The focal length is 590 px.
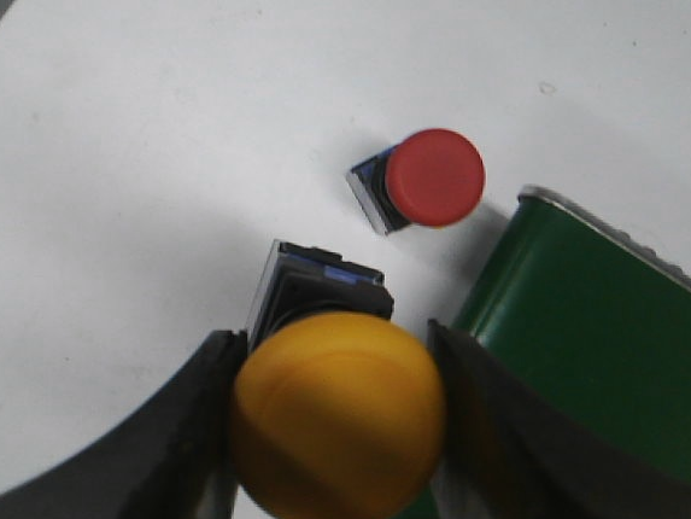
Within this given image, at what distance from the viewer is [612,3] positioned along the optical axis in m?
0.314

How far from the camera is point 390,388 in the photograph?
10.3 centimetres

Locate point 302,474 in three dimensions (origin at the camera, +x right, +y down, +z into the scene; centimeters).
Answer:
(-0.7, 3.6, 10.1)

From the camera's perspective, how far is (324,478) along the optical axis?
4.00 inches

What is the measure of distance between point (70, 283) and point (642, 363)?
246mm

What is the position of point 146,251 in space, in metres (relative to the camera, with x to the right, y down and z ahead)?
(-0.092, -0.004, 0.273)

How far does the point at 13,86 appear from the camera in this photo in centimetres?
25.9

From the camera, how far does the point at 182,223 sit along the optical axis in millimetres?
276

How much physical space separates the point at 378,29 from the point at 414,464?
0.786 ft

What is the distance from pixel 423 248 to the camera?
29.9 cm

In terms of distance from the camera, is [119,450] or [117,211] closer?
[119,450]

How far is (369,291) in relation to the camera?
14.0cm

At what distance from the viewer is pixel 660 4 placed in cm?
31.9

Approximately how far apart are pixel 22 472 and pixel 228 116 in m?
0.185

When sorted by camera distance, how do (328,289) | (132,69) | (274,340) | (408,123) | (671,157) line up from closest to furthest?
(274,340), (328,289), (132,69), (408,123), (671,157)

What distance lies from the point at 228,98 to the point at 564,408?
0.200 meters

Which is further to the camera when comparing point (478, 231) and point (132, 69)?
point (478, 231)

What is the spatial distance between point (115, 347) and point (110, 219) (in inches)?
2.30

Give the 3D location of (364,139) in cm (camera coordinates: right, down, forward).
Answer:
(1.0, -6.0, 29.2)

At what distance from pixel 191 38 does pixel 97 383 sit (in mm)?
165

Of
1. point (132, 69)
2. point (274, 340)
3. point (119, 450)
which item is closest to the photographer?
point (119, 450)

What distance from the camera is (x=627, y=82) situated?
31.7cm

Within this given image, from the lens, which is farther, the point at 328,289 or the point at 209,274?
the point at 209,274
